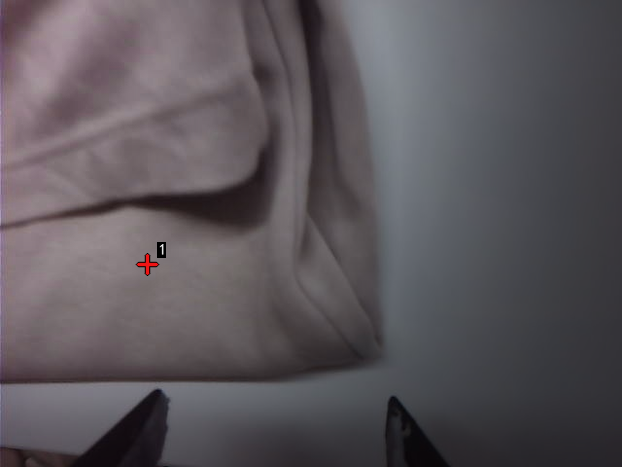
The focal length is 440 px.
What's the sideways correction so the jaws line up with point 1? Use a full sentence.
The arm's lateral step to align the jaws with point 1 is 5.2 centimeters left.

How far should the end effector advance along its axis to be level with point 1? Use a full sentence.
The fingertips would come level with point 1 after a forward move of 6.3 centimeters.

